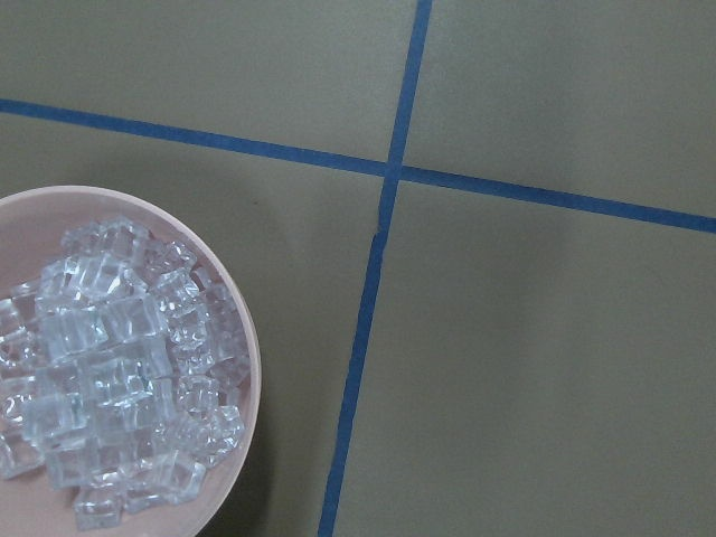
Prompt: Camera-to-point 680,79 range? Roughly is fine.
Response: Point 680,79 has a depth from the camera of 352 mm.

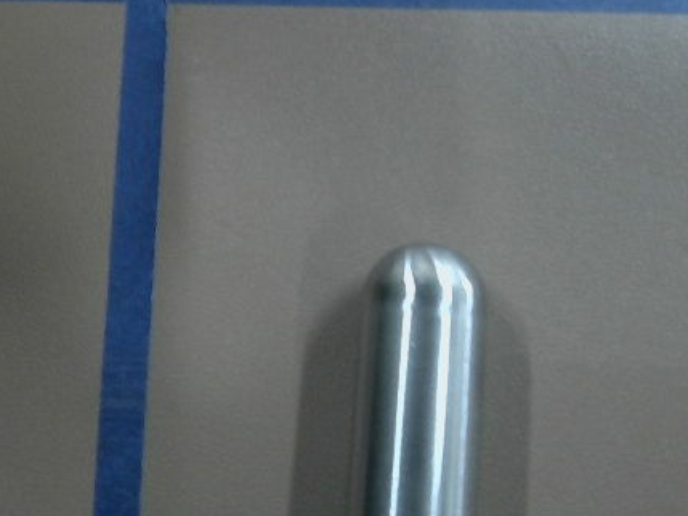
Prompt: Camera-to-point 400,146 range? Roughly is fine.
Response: Point 400,146 has a depth from the camera of 161 mm.

